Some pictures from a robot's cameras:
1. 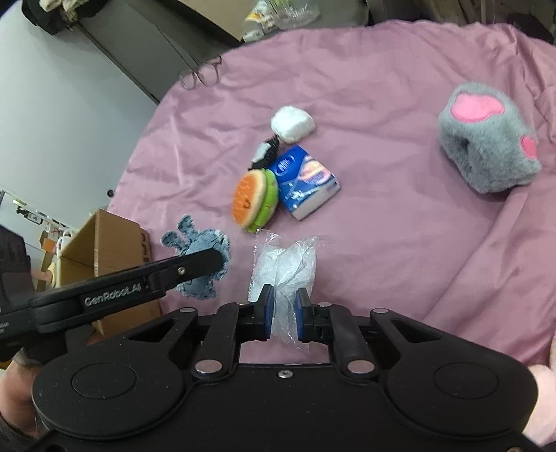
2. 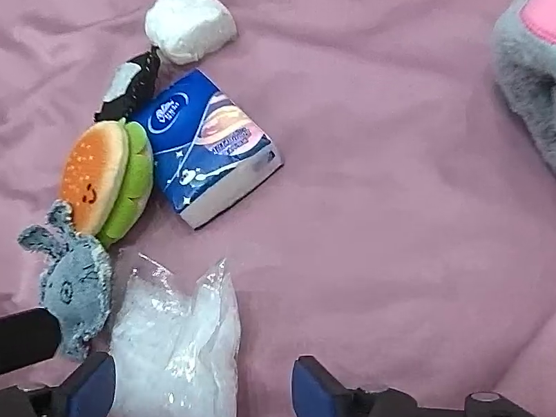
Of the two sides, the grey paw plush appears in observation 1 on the right.
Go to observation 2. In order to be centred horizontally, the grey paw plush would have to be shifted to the right.
